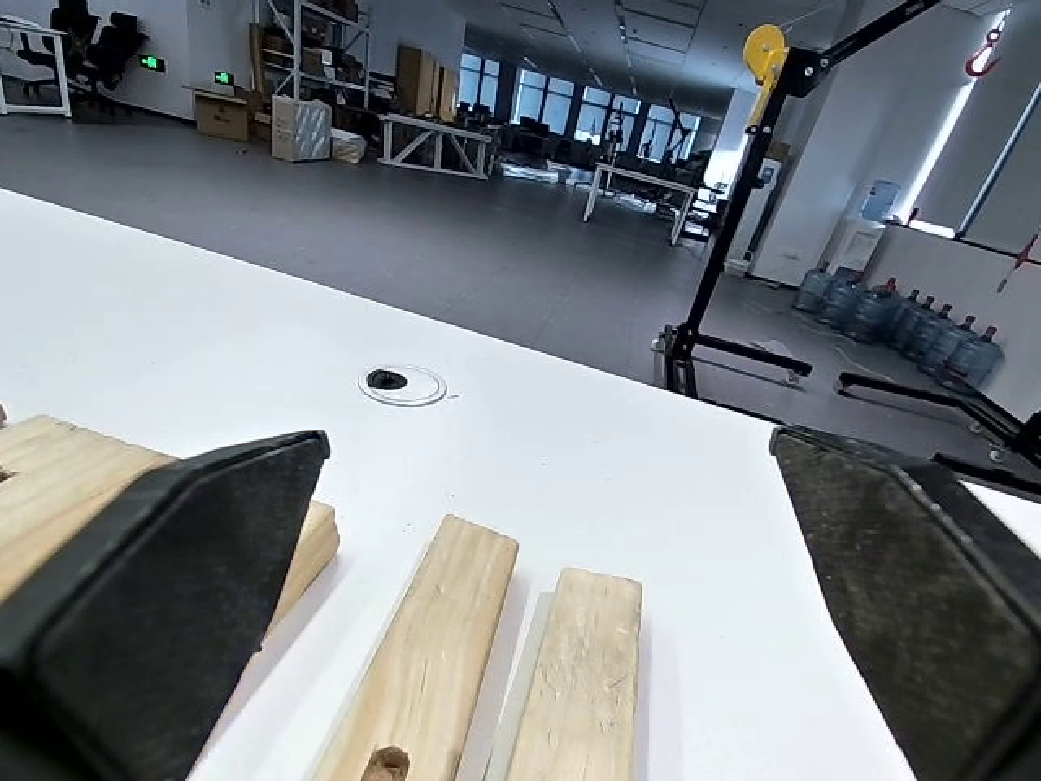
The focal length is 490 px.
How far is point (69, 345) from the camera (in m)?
0.315
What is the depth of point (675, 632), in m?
0.223
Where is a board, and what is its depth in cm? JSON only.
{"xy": [402, 728], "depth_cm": 14.4}
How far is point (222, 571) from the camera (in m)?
0.066
